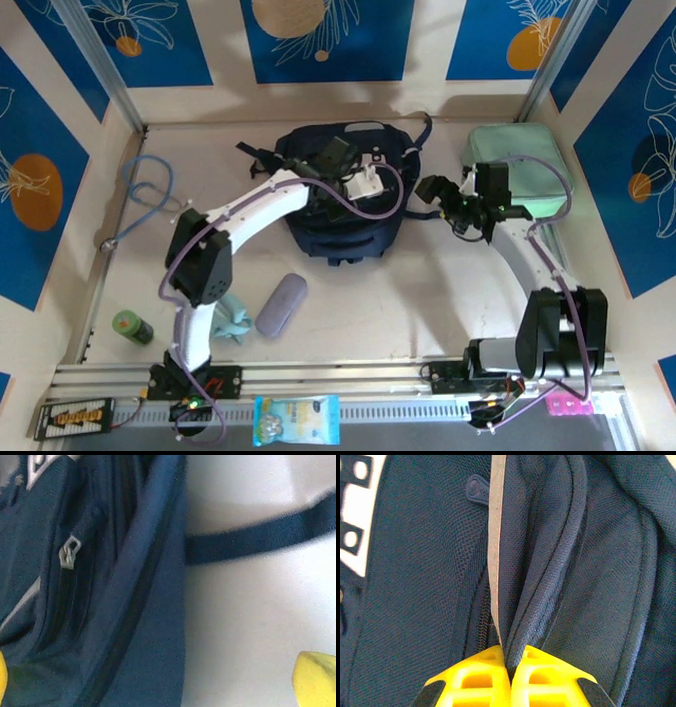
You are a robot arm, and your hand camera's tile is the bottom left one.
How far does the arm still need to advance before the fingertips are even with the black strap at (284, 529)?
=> Approximately 119 mm
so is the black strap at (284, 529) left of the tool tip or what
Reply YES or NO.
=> NO
